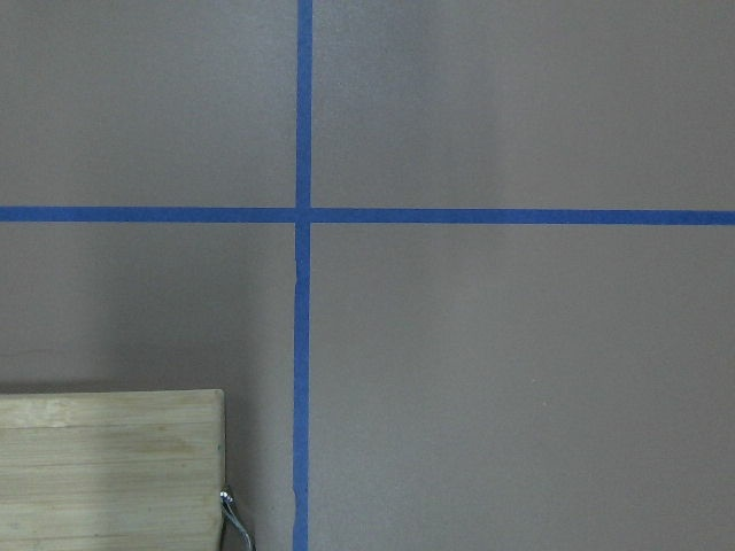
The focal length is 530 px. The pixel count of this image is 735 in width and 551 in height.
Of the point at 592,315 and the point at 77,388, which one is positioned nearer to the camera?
the point at 77,388

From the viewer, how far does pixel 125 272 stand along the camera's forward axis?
354 millimetres

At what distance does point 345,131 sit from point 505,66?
0.407ft

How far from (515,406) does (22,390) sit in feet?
1.075

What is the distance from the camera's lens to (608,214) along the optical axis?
1.231ft

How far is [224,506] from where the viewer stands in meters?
0.338

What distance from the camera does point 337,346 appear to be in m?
0.360

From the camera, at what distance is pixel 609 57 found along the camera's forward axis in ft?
1.251

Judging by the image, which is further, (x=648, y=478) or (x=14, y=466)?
(x=648, y=478)

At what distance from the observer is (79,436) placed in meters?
0.329

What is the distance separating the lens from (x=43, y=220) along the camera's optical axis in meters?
0.352

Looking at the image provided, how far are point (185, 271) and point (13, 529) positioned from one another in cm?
18.9

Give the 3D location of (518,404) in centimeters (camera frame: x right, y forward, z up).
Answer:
(10.3, 36.6, -9.0)

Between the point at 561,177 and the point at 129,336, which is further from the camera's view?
the point at 561,177

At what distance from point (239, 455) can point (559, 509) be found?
0.221 metres

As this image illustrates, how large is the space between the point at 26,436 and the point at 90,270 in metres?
0.109

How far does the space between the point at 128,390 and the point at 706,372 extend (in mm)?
399

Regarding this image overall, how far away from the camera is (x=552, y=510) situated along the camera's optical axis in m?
0.364

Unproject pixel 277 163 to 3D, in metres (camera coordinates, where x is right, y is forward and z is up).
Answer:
(-0.063, 0.363, 0.076)

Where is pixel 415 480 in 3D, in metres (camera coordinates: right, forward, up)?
(0.031, 0.359, -0.140)

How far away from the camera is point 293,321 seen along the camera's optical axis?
359mm
